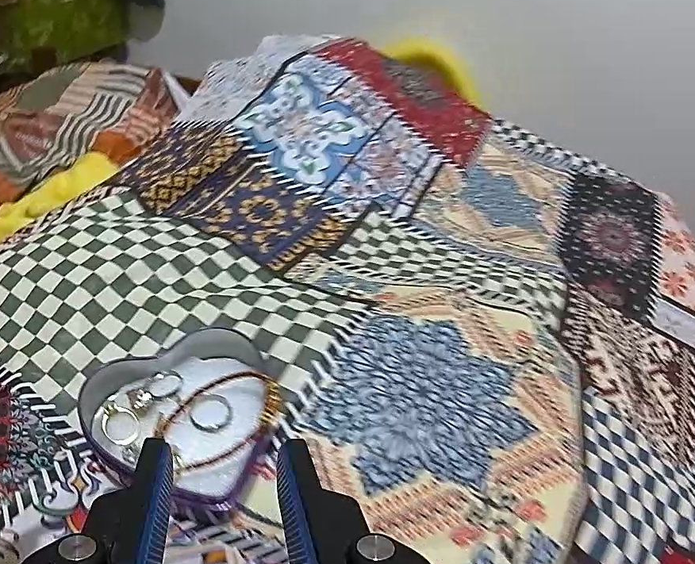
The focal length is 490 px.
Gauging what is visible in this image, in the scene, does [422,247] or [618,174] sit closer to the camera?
[422,247]

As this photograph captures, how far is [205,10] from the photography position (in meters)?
1.365

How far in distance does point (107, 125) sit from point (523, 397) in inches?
33.68

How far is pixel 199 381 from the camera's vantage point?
244mm

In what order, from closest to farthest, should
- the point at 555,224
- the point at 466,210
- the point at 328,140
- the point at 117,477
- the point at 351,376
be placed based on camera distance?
1. the point at 117,477
2. the point at 351,376
3. the point at 328,140
4. the point at 466,210
5. the point at 555,224

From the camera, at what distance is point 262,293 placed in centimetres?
32.7

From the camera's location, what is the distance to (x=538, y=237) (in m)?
0.539

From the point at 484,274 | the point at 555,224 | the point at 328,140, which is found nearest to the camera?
the point at 484,274

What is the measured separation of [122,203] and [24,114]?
0.696 metres

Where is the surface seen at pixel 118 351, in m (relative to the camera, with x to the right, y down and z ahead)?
(-0.138, 0.041, 0.273)

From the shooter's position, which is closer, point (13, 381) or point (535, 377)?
point (13, 381)

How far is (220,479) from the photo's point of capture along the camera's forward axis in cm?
19.9

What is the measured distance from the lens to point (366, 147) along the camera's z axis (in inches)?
20.38

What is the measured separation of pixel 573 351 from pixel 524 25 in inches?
41.80

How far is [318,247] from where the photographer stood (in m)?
0.424

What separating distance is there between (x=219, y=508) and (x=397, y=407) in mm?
114

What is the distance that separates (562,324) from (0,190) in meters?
0.750

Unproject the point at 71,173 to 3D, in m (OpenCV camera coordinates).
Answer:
(-0.308, -0.134, 0.492)

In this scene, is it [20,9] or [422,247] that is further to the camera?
[20,9]

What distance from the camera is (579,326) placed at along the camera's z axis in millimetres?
389

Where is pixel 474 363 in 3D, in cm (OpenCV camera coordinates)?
(8.4, 5.0, 30.8)

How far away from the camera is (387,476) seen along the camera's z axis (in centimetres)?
24.0

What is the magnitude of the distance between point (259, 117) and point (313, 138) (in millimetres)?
63
